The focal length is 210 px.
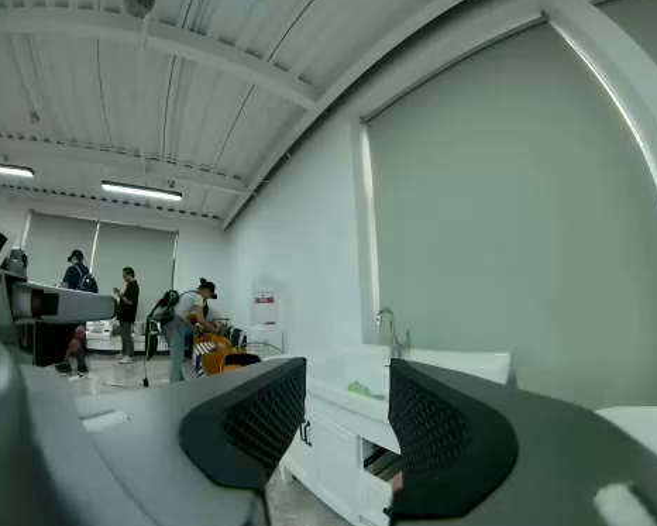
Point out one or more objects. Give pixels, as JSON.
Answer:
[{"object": "bottle", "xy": [358, 391]}]

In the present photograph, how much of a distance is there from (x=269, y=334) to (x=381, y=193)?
5.102 feet

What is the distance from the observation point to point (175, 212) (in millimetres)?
3929

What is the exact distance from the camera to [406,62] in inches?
40.74

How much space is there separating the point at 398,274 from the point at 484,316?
539 millimetres

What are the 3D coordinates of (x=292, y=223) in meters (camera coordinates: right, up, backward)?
(-0.351, 0.382, -2.039)

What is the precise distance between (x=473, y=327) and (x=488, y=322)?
81 mm

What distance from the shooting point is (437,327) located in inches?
39.41

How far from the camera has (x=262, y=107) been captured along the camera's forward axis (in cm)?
171.8

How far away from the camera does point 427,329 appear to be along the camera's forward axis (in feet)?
3.43

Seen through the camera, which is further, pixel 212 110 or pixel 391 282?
pixel 212 110

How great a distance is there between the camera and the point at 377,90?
1276 millimetres

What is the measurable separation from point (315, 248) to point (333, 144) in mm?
879

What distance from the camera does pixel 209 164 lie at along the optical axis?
8.275ft

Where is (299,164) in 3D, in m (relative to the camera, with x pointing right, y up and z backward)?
(-0.309, 1.009, -2.063)

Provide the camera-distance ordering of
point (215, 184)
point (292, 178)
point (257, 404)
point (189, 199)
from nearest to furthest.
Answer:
point (257, 404) → point (292, 178) → point (215, 184) → point (189, 199)

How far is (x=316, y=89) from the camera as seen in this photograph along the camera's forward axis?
1.52 meters

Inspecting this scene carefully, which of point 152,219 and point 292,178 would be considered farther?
point 152,219
